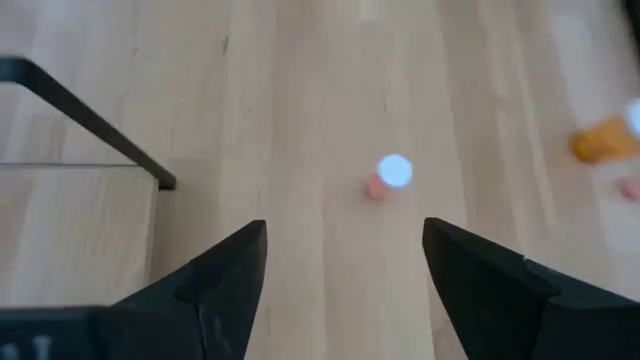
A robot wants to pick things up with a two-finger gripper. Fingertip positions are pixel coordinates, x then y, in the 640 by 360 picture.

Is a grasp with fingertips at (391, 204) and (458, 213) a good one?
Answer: No

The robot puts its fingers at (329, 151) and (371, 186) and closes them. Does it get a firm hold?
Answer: No

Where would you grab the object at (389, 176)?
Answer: [[365, 161], [403, 201]]

